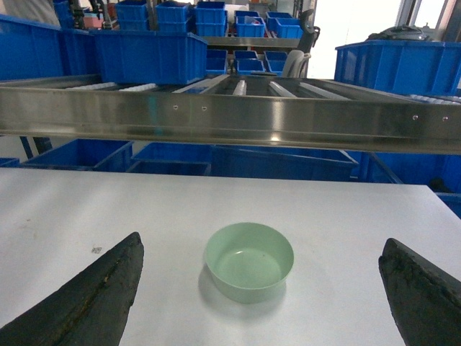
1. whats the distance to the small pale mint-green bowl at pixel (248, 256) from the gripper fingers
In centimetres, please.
34.4 centimetres
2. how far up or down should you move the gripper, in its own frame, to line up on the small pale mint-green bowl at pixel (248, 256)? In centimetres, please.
24.5 centimetres down
